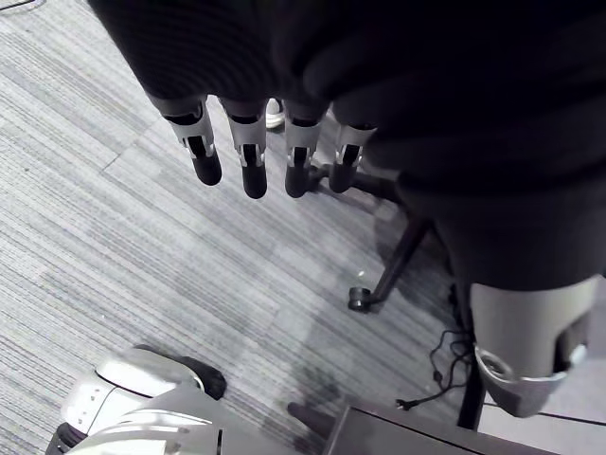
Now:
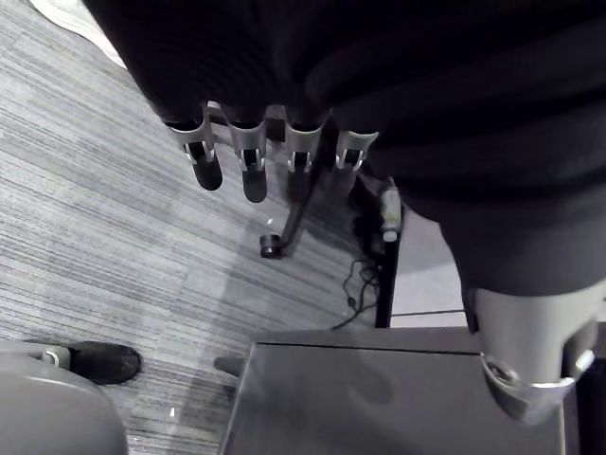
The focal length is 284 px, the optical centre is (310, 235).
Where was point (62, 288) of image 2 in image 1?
[178, 305]
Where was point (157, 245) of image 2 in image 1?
[258, 280]
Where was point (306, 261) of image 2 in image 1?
[393, 320]
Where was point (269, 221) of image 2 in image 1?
[360, 273]
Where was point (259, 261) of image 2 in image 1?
[345, 311]
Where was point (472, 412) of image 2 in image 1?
out of view
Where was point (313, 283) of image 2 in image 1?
[396, 346]
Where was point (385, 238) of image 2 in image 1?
hidden
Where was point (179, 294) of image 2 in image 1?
[268, 329]
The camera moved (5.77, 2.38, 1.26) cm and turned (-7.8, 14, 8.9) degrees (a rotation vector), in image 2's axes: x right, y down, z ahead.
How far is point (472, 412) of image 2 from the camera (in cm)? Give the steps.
In image 1: out of view, so can't triangulate
Depth by eye ~ 15.2 cm
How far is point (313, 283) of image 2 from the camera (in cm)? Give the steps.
In image 1: (396, 346)
Lens distortion: small
With the camera's turn undone = (396, 346) rotated by (7.8, -14, -8.9) degrees = (334, 291)
Shift in x = 334 - 313 = 21 px
Pixels from centre = 334 - 310 = 24 px
Depth = (focal length * move right - pixels from centre * move ahead) / shift = (284 * 5.77 - 24 * 1.26) / 21 = (1638.68 - 30.24) / 21 = 1608.44 / 21 = 76.6 cm
